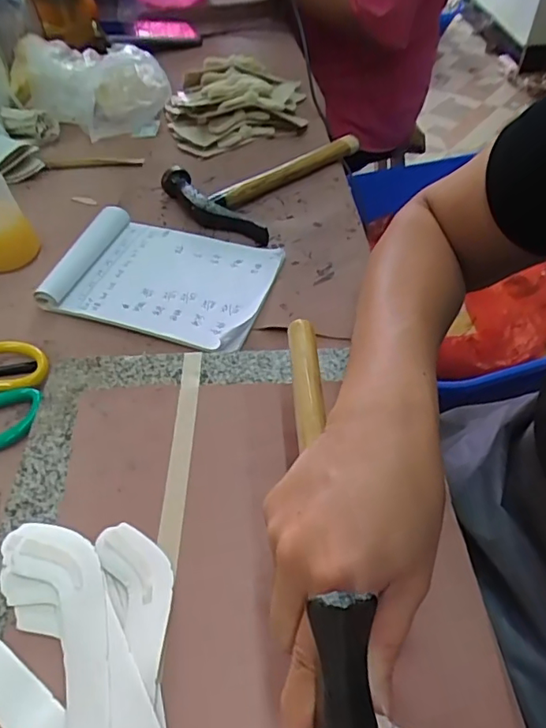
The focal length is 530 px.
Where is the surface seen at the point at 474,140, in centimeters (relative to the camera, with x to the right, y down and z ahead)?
(82.7, -91.8, 217.3)

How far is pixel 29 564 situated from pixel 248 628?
0.138 m

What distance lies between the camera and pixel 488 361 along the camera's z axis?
804mm

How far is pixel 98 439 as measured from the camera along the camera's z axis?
386mm

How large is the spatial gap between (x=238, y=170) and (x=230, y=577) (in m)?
0.511

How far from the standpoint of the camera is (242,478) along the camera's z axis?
1.186 ft

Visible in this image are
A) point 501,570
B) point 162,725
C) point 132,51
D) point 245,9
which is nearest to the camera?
point 162,725

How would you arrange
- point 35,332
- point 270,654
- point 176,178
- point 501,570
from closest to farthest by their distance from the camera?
point 270,654, point 501,570, point 35,332, point 176,178

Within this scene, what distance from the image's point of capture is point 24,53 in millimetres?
735

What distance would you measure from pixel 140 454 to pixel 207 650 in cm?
14.0

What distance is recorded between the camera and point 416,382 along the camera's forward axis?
0.259m

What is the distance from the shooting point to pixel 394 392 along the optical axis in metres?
0.258

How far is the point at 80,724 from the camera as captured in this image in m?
0.268

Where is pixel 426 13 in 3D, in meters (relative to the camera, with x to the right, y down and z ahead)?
(0.261, -0.596, 0.901)

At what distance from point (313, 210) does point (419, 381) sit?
386 mm

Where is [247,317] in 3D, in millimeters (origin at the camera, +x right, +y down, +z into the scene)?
(-24, -44, 491)

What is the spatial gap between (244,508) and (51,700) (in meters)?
0.146

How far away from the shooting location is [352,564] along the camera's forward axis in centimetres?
20.4

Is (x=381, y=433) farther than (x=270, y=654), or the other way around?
(x=270, y=654)

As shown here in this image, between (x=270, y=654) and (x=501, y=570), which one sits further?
(x=501, y=570)

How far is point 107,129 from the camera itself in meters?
0.710

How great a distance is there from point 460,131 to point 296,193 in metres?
1.954

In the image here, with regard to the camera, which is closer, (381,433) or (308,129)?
(381,433)
